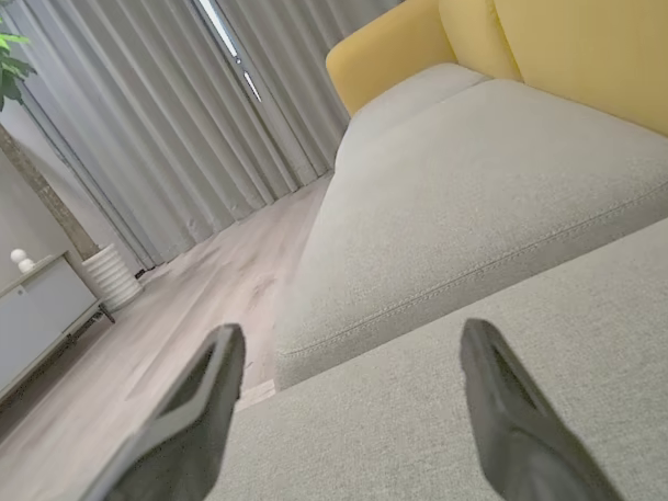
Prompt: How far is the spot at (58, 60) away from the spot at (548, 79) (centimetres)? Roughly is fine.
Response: ~352 centimetres

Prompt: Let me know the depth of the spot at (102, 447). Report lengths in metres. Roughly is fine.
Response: ~1.61 metres

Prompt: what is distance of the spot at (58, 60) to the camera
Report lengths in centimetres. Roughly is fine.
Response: ~372 centimetres

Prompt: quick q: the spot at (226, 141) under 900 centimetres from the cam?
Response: Yes

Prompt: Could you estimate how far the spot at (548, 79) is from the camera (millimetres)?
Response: ~1200 millimetres

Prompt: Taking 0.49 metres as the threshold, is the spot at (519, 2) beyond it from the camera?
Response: Yes

